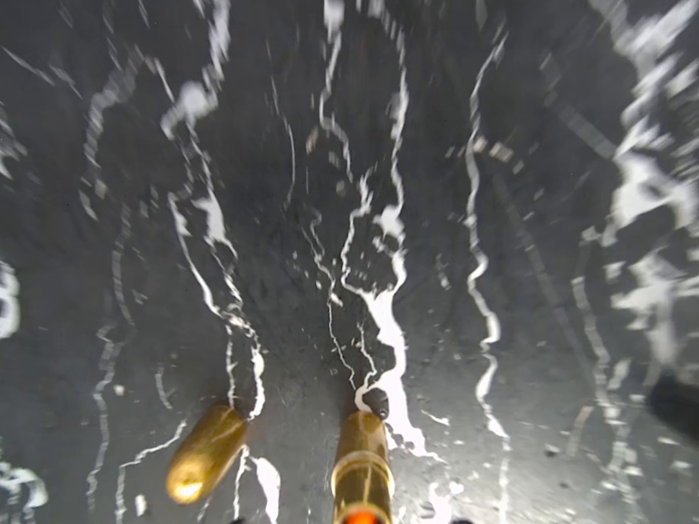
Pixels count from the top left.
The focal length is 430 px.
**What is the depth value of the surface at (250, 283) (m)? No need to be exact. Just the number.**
0.16

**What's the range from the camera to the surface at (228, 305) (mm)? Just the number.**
163

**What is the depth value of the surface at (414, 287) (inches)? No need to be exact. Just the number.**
6

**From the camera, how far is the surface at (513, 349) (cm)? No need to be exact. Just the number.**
16

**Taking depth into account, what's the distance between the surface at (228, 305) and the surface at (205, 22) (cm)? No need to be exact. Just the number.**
9

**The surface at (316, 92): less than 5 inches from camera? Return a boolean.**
False

